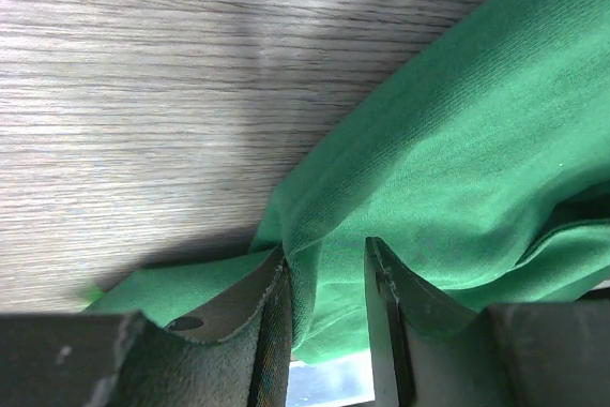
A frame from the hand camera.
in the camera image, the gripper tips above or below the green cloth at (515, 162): below
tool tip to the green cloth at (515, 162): 3 inches
